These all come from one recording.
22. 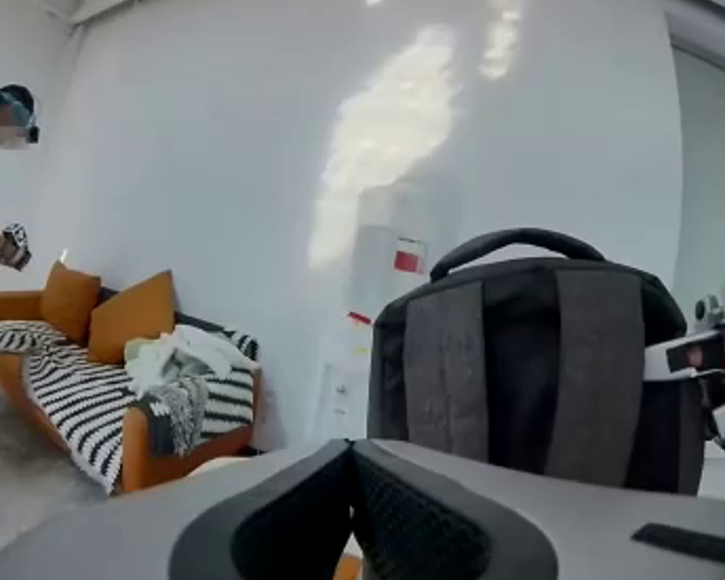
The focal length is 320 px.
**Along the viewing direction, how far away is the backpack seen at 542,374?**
10.0 inches.

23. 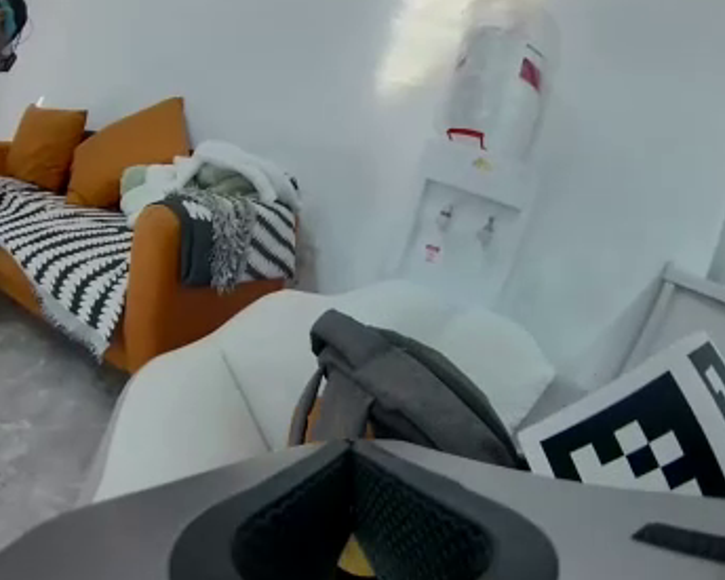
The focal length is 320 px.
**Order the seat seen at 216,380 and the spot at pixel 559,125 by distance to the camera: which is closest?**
The seat seen at 216,380.

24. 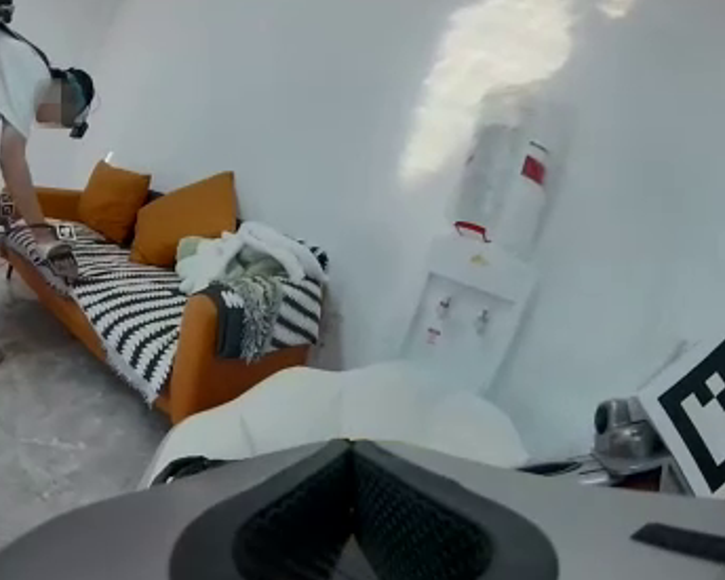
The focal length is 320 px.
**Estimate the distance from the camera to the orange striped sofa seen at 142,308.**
32.3 inches.

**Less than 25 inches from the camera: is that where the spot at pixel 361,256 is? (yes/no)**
No.

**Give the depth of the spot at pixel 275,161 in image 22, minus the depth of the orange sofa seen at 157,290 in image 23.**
32.1 inches.

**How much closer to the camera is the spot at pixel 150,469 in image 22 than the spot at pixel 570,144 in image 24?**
8.7 inches.

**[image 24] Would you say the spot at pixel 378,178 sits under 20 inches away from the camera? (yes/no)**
No.

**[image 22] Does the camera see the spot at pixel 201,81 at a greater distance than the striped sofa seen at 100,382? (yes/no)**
Yes.

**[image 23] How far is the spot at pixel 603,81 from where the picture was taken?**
33.2 inches.

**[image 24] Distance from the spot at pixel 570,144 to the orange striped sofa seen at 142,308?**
58.9 inches.

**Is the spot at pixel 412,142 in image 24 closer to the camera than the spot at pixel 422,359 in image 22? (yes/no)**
No.

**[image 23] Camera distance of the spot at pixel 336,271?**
44.4 inches.

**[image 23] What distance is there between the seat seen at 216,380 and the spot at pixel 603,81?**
55.9 inches.

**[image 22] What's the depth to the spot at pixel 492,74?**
43.7 inches.

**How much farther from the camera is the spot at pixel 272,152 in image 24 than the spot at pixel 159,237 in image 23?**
31.4 inches.

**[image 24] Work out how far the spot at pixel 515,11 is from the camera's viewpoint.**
36.6 inches.

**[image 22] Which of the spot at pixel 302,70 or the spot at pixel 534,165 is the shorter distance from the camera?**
The spot at pixel 534,165.

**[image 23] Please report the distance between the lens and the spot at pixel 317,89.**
38.5 inches.

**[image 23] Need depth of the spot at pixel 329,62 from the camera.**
37.4 inches.

